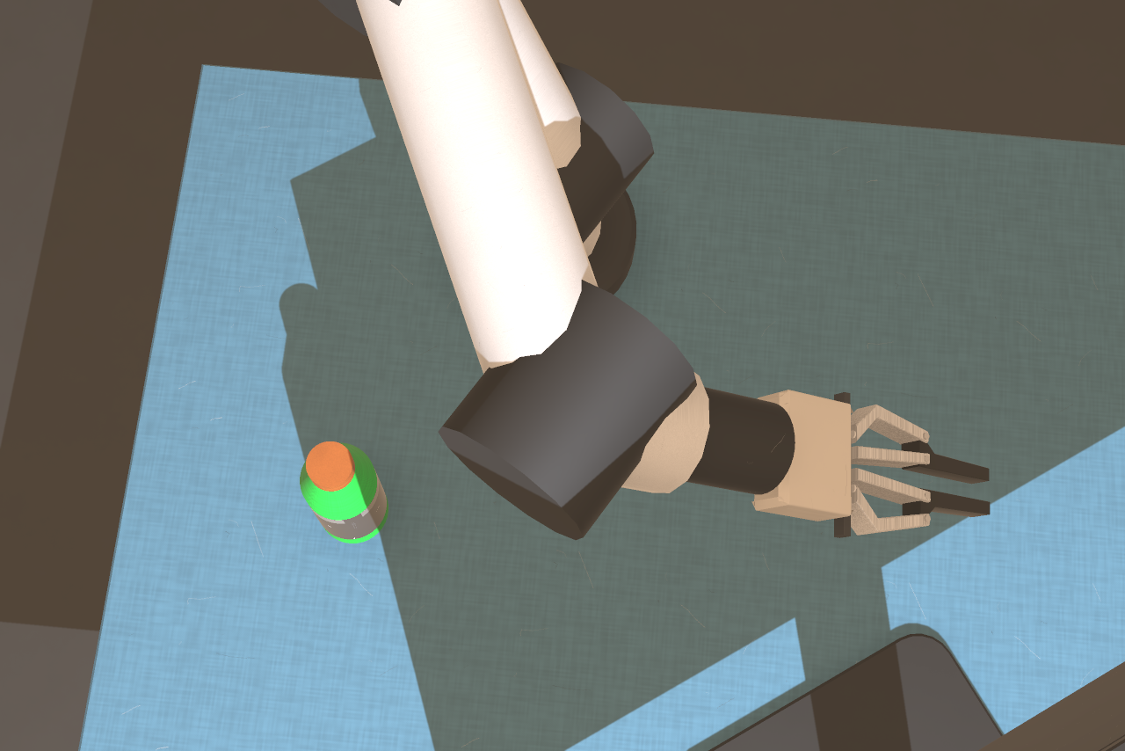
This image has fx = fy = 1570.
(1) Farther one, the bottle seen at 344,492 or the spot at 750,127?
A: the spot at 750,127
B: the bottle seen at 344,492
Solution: A
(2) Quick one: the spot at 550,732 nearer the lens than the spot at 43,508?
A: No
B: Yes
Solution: B
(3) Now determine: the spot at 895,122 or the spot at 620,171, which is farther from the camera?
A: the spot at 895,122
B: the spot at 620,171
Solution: A
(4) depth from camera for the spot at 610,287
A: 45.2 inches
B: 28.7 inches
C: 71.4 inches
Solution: A
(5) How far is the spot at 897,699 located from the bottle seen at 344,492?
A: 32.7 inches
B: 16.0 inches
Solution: B
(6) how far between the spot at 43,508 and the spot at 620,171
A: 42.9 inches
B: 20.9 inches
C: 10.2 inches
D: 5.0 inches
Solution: A
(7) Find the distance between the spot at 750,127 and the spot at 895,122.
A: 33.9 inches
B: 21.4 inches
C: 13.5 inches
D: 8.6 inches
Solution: A
